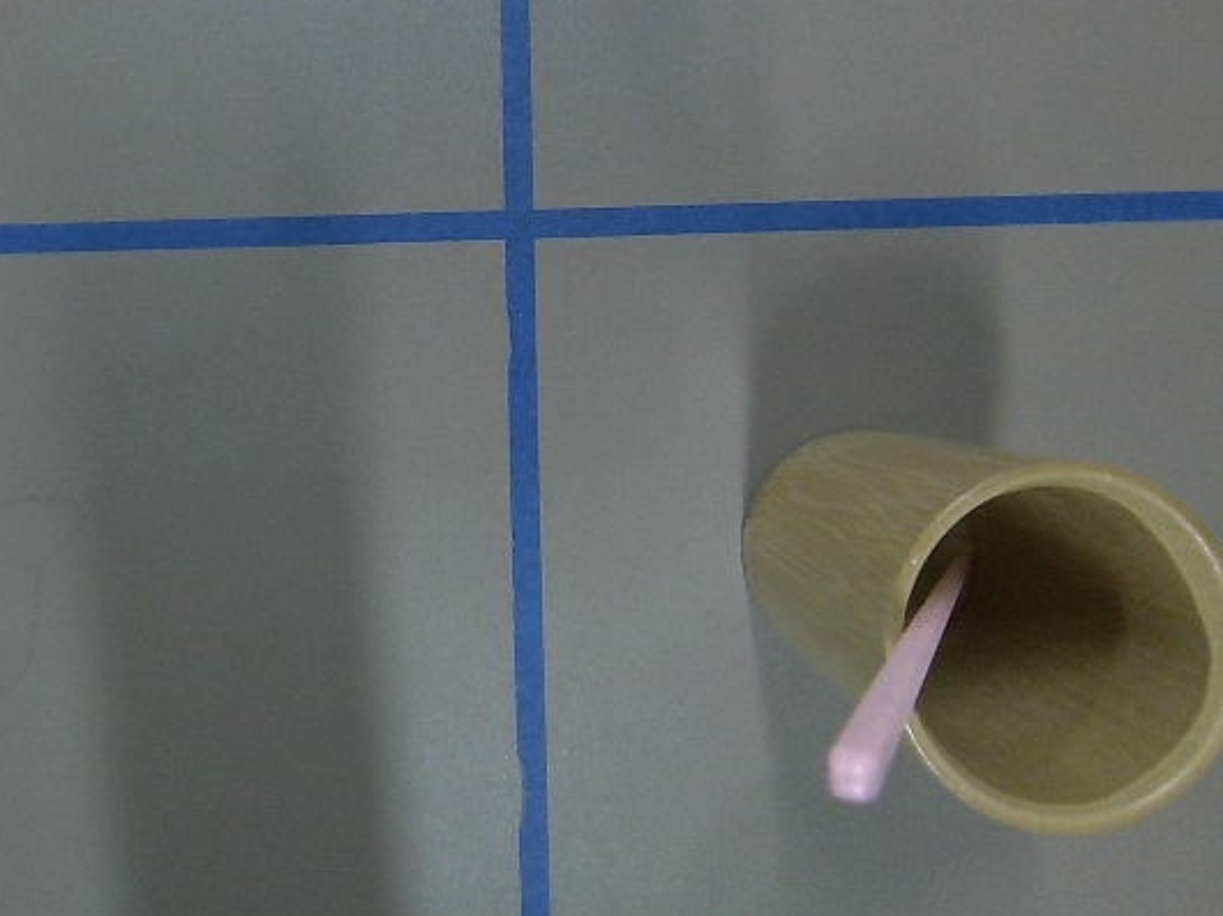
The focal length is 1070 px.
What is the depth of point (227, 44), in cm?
36.2
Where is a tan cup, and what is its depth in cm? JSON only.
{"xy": [1071, 700], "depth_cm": 27.6}
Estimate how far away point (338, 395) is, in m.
0.361
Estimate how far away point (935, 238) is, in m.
0.359
